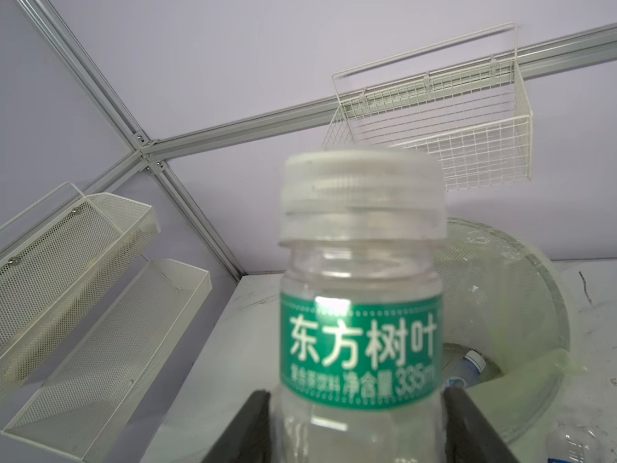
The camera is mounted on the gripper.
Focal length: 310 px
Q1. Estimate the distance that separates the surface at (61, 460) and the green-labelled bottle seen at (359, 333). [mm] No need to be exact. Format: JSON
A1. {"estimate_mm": 775}

